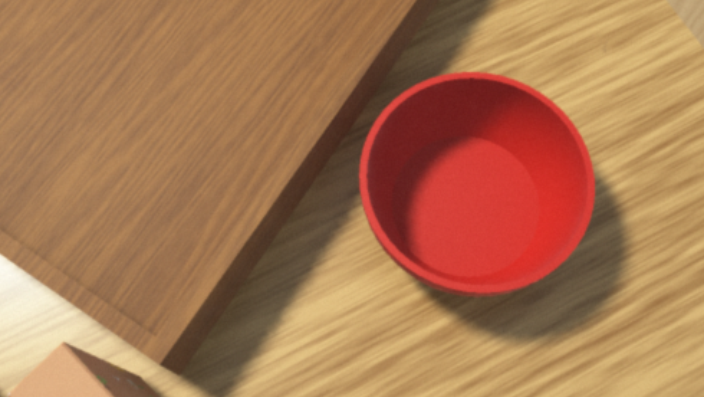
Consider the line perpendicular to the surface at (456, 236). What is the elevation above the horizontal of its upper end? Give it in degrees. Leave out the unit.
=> 90
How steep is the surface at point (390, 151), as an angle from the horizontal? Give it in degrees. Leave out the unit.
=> 66
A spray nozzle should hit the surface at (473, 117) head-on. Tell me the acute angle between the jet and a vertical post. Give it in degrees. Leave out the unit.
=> 63
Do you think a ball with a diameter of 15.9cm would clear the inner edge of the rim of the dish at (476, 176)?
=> No
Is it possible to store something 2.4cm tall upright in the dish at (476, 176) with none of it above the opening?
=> Yes
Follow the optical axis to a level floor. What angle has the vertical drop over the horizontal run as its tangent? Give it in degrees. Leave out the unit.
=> 72
